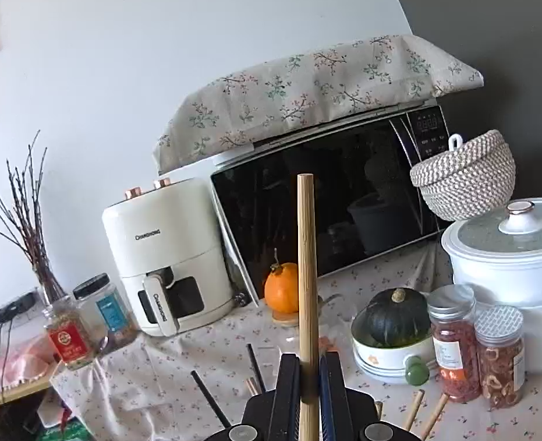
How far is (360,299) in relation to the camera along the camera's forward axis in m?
0.669

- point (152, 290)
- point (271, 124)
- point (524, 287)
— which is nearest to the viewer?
point (524, 287)

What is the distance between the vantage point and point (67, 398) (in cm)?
65.8

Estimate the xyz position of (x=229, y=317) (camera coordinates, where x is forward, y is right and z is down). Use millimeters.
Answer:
(691, -84, 191)

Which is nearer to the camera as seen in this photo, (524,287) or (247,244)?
(524,287)

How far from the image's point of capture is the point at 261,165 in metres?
0.596

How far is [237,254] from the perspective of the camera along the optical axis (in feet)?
2.016

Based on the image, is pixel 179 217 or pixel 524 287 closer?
pixel 524 287

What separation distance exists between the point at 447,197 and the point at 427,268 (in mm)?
253

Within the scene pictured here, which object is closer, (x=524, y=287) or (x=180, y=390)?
(x=524, y=287)

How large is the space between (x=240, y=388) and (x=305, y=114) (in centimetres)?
53.3

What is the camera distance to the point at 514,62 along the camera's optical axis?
0.540 meters

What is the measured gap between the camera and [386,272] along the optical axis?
675 mm

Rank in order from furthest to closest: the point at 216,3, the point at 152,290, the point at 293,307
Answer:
the point at 216,3 → the point at 152,290 → the point at 293,307

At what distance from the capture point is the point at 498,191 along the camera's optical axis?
0.432 meters

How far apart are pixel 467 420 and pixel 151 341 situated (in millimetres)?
606

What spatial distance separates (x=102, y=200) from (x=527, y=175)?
103.4 centimetres

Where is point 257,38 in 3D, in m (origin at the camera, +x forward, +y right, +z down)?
(0.868, -0.047, -0.484)

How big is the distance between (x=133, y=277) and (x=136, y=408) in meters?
0.280

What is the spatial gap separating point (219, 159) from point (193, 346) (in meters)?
0.362

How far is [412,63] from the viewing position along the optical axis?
1.845 feet

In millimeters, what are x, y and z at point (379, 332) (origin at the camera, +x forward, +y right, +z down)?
(460, 149, 153)

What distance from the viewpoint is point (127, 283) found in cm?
68.8
